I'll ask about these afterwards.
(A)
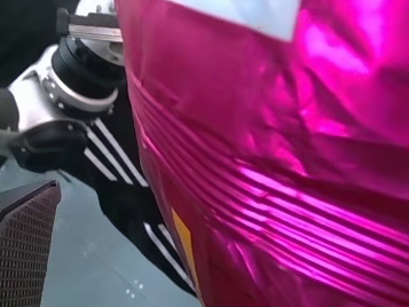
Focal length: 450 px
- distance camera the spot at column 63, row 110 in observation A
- approximately 13.7 inches
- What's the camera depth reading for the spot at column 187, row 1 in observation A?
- approximately 4.3 inches
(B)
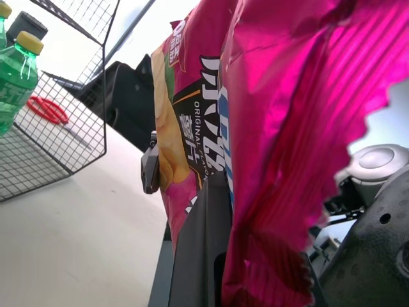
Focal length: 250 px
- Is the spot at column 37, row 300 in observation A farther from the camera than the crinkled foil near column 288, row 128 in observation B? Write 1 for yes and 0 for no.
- 1
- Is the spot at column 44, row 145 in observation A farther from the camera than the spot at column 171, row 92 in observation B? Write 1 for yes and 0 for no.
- 1
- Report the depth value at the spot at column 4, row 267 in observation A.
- approximately 2.8 inches
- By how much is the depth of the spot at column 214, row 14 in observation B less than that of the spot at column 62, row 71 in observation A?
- 9.5 inches
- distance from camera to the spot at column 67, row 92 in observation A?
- approximately 13.4 inches
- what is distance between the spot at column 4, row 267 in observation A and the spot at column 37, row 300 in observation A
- approximately 0.8 inches
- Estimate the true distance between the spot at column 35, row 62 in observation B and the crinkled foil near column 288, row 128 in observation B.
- approximately 15.4 inches
